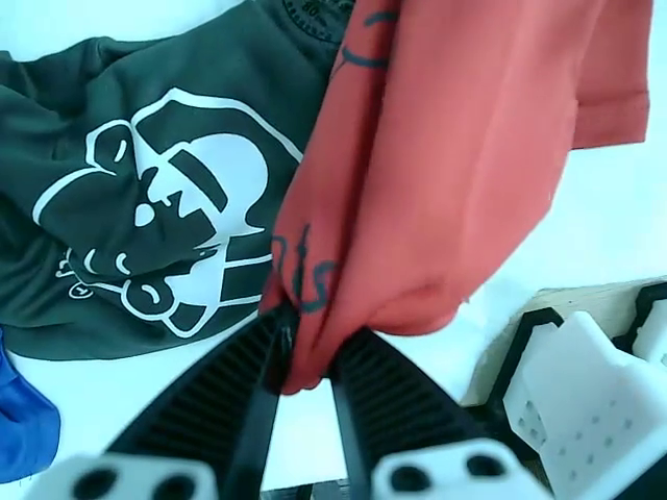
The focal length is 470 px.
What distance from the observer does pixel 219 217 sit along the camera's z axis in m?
0.227

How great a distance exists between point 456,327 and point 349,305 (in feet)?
0.455

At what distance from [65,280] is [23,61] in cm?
10.7

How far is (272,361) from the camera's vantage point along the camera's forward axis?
111 mm

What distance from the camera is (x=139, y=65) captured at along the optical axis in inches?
8.14

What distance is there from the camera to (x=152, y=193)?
226 mm

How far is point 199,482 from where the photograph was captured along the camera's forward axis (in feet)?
0.232

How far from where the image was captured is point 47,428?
292 mm

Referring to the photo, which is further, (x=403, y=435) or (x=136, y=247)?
(x=136, y=247)

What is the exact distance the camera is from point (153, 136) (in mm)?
216

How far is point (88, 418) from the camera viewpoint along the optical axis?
294mm

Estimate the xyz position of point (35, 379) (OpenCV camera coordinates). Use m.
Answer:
(-0.182, 0.081, 0.289)

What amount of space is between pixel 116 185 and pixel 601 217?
0.225 m

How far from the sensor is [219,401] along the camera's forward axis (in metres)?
0.094

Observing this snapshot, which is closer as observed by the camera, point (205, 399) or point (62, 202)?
point (205, 399)

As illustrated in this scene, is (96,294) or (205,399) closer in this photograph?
(205,399)

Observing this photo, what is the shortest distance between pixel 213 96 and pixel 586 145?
0.162 metres

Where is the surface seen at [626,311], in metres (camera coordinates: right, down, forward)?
(0.142, 0.031, 0.230)

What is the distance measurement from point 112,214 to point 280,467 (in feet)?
0.583

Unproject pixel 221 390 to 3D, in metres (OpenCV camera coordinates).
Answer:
(-0.023, 0.029, 0.097)

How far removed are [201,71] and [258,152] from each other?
0.041 metres
